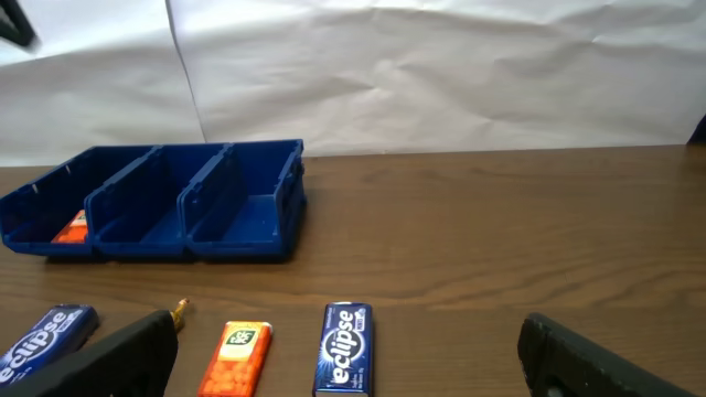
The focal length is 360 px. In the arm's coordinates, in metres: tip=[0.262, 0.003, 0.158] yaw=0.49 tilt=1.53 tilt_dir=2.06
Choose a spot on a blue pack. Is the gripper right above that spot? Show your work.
Blue pack: at (343, 352)
Where the gripper would land: below the image
Offset right in the image ≈ -0.016 m
Offset up in the image ≈ 0.096 m
Image right, in the arm's axes = (cos(yaw), sin(yaw)) = (cos(0.49), sin(0.49)) = (0.882, 0.471)
Image up, in the arm's axes = (-sin(yaw), cos(yaw)) = (-0.471, 0.882)
Move = offset right * image right + offset up * image up = -0.016 * (0.882, 0.471) + 0.096 * (-0.471, 0.882) = (-0.059, 0.077) m
Target = tip + move = (0.262, 0.003) + (-0.059, 0.077) = (0.203, 0.080) m
Distance to move = sqrt((-0.059)^2 + 0.077^2) = 0.097 m
Lined up (within 0.02 m)? 0.097 >= 0.02, so no
